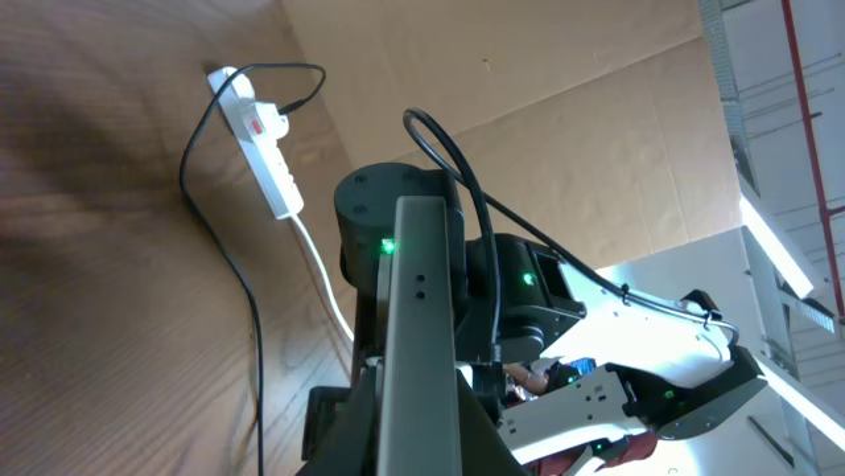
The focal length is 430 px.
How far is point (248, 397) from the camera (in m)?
0.43
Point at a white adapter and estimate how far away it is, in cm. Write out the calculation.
Position in the image: (259, 126)
Edge pixels: (236, 78), (302, 210)
Size in the image = sqrt((302 - 236)**2 + (210 - 78)**2) = 148 px
Physical size ~ 19.3 cm
Depth = focal length * physical size / size in the image = 430 * 19.3 / 148 = 56.1 cm
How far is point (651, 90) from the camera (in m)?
0.88
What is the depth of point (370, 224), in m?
0.21
